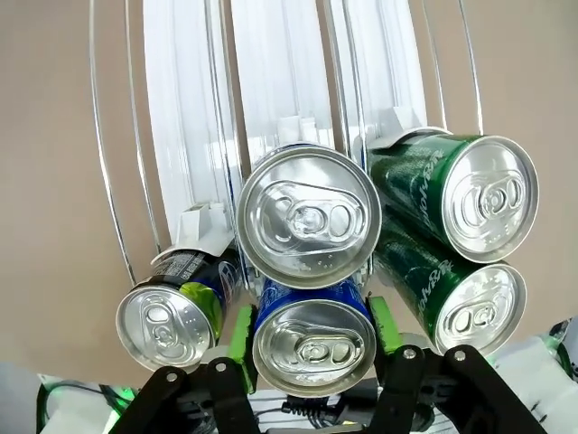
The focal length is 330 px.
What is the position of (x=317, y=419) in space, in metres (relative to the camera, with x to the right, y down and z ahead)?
(0.047, 0.324, 0.465)

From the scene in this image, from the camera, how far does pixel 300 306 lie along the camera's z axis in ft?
0.38

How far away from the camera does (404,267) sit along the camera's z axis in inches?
6.96

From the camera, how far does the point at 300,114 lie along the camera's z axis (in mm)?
232

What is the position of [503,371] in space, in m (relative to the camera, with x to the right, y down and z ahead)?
(0.370, 0.258, 0.435)

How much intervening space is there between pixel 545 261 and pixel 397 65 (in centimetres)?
25.7

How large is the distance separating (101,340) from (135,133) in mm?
215

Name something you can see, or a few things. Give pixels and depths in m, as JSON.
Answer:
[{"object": "blue can", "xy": [314, 342], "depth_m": 0.117}]

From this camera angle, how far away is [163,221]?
0.26 m

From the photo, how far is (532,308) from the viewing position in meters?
0.29

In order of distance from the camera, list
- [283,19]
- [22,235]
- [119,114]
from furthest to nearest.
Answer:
1. [22,235]
2. [119,114]
3. [283,19]

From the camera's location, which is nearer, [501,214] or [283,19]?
[501,214]

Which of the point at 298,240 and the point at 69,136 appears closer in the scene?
the point at 298,240

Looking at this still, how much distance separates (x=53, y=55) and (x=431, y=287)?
0.34 meters

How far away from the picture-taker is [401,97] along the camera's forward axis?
0.752 ft

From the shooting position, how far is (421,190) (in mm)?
130

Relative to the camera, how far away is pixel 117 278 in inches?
10.68

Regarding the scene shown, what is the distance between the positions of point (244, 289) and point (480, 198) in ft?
0.65
